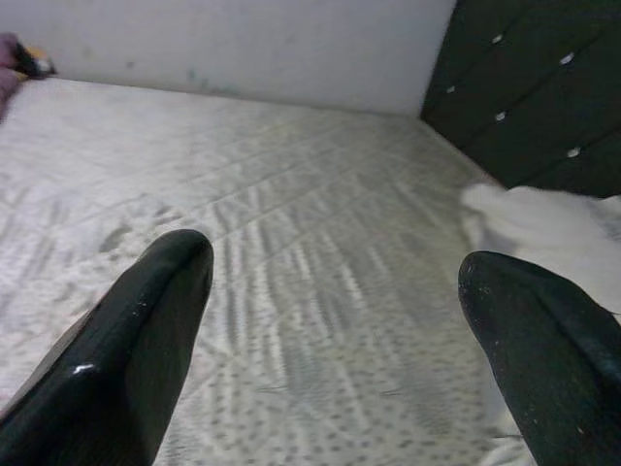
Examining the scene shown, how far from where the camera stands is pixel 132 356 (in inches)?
2.39

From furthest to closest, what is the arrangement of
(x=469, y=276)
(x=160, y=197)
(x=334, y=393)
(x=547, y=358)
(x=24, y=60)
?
(x=24, y=60) → (x=160, y=197) → (x=334, y=393) → (x=469, y=276) → (x=547, y=358)

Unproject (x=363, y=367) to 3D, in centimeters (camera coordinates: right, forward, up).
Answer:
(6.6, 51.3, -17.4)

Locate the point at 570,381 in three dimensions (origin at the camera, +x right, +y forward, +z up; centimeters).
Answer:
(4.2, 6.4, -2.4)

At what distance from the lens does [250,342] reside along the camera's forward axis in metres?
0.513

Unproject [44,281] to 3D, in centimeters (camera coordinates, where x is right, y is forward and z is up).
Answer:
(-36.4, 53.5, -6.5)

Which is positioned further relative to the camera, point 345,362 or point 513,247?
point 513,247

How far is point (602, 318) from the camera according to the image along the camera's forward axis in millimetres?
65

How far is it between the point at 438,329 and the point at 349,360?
0.164 metres

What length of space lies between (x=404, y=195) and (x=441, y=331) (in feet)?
1.385

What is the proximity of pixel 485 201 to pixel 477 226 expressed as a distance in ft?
0.187

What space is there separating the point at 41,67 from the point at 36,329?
977mm

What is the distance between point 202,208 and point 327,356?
383 mm

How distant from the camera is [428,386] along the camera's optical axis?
0.507m

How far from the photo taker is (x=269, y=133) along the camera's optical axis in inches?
43.25

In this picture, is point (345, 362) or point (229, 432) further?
point (345, 362)

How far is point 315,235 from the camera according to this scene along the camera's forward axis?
74.1 cm

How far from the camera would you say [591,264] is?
541 mm

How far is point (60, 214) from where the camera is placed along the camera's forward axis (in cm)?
65.7

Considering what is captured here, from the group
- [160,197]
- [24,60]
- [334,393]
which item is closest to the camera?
[334,393]

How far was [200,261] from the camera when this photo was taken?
0.303 ft

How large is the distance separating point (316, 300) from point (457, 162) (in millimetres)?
791
